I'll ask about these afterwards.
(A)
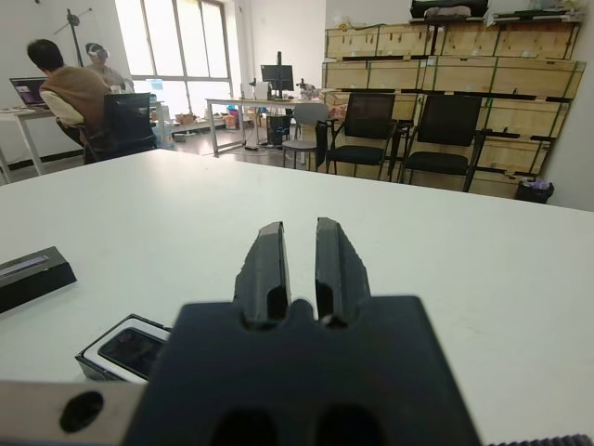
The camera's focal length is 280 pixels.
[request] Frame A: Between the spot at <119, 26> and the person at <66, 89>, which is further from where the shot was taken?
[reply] the spot at <119, 26>
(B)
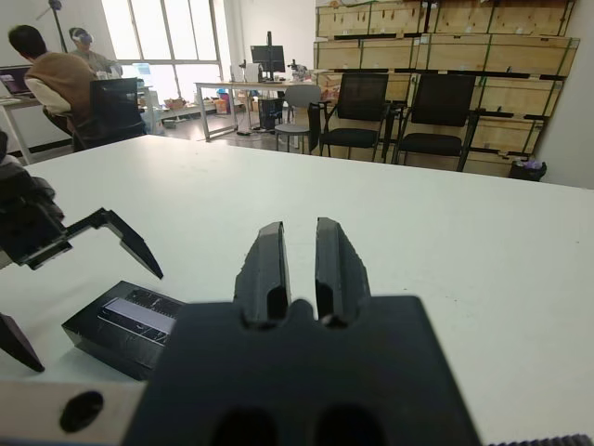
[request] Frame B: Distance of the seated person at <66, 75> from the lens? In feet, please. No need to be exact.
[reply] 6 feet
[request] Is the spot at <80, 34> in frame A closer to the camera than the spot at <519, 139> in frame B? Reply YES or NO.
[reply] NO
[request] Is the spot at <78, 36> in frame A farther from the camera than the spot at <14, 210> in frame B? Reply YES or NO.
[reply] YES
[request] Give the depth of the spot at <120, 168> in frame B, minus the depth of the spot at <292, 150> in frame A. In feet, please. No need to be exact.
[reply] -6 feet
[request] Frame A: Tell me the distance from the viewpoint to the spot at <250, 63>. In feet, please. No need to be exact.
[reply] 15 feet
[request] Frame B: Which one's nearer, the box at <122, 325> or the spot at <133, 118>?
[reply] the box at <122, 325>
